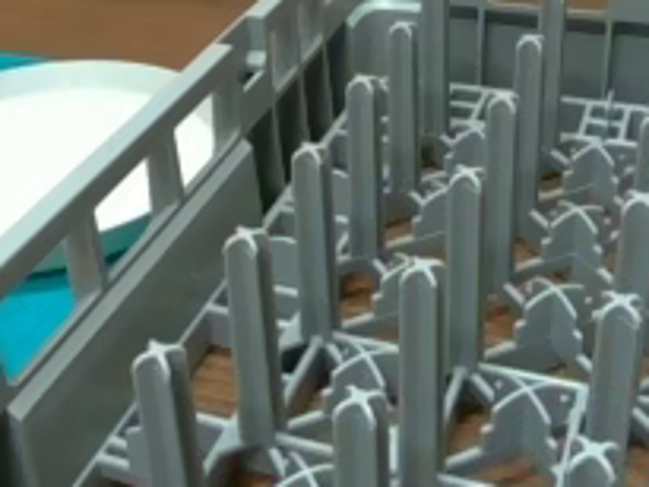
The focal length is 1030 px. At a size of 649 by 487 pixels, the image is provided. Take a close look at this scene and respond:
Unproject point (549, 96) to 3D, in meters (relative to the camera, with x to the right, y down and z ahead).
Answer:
(0.102, -0.068, 0.466)

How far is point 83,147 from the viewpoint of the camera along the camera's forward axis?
52.7 cm

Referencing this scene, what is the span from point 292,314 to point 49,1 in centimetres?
44.2

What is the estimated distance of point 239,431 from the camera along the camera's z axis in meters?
0.335

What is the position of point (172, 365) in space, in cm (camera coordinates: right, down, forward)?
(-3.7, 2.9, 25.5)

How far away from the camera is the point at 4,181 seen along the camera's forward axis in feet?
1.649

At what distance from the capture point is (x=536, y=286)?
40.1 cm

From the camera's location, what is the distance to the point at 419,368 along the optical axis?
294 mm

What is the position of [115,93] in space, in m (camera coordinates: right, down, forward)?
(-0.115, -0.083, 0.560)

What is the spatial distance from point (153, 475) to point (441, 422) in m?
0.087

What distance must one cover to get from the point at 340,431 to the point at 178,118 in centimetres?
15.5

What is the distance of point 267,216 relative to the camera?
0.437m

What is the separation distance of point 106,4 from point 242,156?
36.9 centimetres

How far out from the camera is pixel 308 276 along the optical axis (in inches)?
14.13

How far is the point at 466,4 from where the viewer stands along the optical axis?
50.8 cm

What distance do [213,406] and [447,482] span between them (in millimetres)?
93

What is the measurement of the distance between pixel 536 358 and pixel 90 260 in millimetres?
160

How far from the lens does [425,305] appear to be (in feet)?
0.921
